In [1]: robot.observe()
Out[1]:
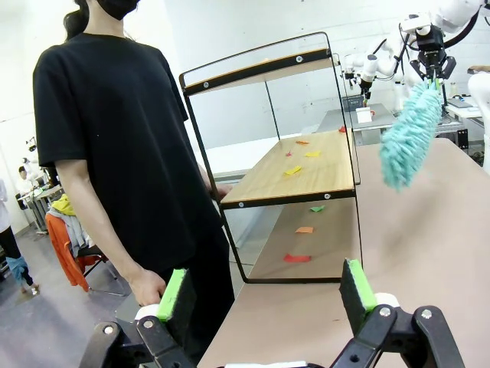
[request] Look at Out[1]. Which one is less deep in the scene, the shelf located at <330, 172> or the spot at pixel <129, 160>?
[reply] the shelf located at <330, 172>
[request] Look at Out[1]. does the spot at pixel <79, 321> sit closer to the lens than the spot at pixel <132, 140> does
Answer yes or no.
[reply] no
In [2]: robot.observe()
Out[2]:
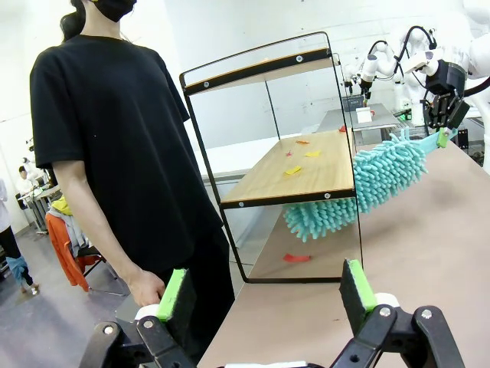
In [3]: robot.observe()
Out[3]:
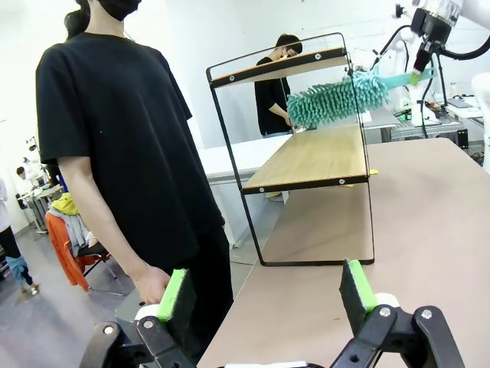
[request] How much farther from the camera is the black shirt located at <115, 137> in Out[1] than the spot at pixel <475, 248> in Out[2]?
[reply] 16.2 centimeters
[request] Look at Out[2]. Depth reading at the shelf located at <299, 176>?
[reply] ~43.6 centimeters
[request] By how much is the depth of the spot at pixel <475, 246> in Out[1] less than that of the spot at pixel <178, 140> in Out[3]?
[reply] 33.3 centimeters
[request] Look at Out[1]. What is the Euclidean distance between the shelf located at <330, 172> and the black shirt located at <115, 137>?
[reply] ~41.4 centimeters
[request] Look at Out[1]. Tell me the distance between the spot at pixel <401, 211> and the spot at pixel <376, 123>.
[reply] ~145.9 centimeters
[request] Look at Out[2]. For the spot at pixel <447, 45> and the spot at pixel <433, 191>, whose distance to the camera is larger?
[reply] the spot at pixel <433, 191>
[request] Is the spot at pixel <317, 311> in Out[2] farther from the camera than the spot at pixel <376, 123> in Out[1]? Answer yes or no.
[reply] no
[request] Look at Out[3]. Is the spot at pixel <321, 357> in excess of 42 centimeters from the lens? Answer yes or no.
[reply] no
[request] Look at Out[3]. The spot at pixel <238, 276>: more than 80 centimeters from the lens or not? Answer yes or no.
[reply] yes
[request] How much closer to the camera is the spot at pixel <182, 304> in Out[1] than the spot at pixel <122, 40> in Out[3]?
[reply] 45.9 centimeters
